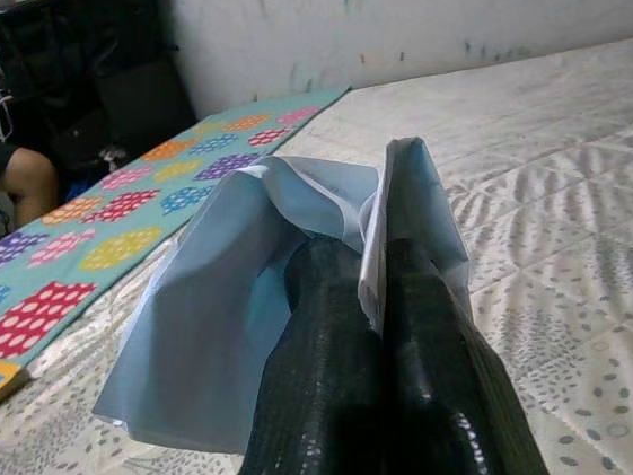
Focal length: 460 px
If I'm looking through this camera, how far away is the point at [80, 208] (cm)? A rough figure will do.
105 cm

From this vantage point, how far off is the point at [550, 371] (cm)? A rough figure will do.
32 cm

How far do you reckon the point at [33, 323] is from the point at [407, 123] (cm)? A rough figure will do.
75 cm

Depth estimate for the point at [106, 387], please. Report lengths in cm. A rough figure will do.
8 cm

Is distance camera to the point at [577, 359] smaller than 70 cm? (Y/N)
Y

